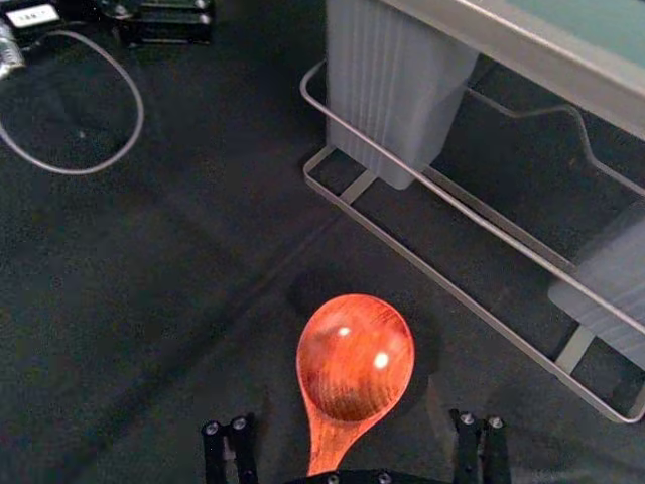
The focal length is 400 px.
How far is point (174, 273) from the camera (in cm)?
26.0
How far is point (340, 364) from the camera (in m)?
0.218
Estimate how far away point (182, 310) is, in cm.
24.9
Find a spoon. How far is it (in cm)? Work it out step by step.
Location: (355, 360)
Edges: (300, 388), (411, 376)
Apparent span = sqrt((411 - 300)^2 + (388 - 376)^2) = 112 px
Actual span: about 5.8 cm
Depth = focal length * actual span / apparent span = 400 * 5.8 / 112 = 20.7 cm
